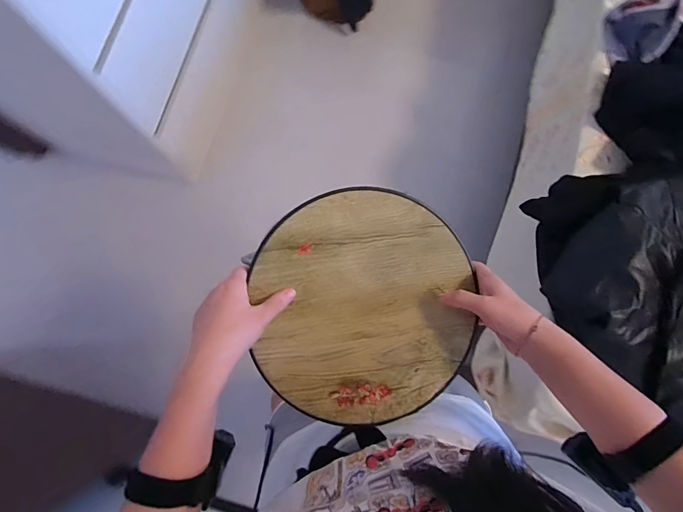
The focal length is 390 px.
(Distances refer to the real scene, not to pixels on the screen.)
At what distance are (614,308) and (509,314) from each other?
0.374 meters

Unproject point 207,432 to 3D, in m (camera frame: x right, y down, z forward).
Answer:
(-0.124, 0.163, 0.362)

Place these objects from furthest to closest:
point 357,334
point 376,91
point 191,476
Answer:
point 376,91
point 357,334
point 191,476

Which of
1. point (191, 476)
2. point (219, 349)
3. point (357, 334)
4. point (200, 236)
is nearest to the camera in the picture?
point (191, 476)

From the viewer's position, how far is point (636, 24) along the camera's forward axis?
33.11 inches

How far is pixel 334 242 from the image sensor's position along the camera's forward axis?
45.9 cm

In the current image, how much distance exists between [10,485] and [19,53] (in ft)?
4.658

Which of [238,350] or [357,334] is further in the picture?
[357,334]

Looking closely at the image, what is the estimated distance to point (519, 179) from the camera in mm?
1110

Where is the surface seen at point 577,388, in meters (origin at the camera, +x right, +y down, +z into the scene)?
(0.236, 0.133, 0.392)

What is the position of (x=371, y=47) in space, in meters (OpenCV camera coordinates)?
(0.120, -0.845, 1.581)

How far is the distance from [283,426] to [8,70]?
1.363 metres

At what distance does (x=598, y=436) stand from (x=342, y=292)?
11.66 inches

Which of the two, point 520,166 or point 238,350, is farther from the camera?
point 520,166

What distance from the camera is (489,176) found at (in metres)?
1.350

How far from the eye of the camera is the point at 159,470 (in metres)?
0.329

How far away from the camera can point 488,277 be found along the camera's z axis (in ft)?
1.517

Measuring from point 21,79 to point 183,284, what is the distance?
1.160 metres

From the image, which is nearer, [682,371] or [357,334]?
[357,334]

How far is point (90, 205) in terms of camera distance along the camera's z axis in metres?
2.153

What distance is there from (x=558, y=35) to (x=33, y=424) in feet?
6.984

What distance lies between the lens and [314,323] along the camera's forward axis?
1.513ft

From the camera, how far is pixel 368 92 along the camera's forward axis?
1681 millimetres
